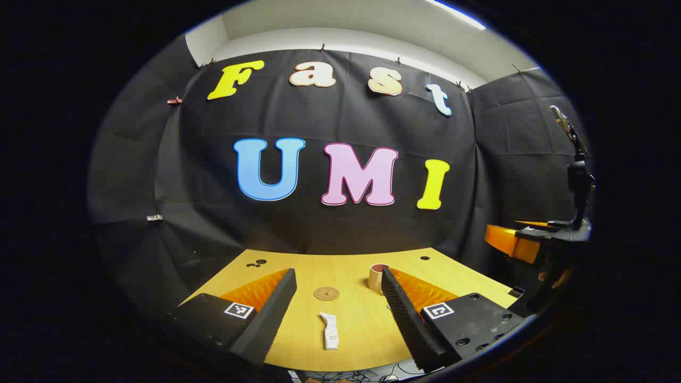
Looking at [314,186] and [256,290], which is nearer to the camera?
[256,290]

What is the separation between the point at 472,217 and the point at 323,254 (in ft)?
3.166

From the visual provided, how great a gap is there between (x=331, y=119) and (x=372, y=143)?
0.240 metres

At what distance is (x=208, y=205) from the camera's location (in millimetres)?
662

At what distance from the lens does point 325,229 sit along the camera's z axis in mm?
805

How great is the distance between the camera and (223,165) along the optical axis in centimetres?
66.6

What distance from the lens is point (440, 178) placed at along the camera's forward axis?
838 millimetres

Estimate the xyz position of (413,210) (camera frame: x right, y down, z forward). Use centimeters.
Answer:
(39.0, 8.6, 84.6)

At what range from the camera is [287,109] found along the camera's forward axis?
2.280ft

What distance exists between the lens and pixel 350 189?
0.791 metres

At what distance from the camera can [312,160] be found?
0.749 metres

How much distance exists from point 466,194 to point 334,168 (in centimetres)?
84.2

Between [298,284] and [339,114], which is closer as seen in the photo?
[298,284]

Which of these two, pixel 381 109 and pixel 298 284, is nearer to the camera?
pixel 298 284

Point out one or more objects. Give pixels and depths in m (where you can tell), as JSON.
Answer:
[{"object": "tan cup", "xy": [377, 277], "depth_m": 0.518}, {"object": "wooden desktop", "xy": [351, 330]}, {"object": "white toothpaste tube", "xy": [330, 331]}, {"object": "round brown coaster", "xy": [326, 293], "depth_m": 0.503}]

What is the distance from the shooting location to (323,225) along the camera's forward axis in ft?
2.627

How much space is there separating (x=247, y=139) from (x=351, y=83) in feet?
2.090

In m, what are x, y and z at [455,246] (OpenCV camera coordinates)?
(0.758, 0.373, 0.891)
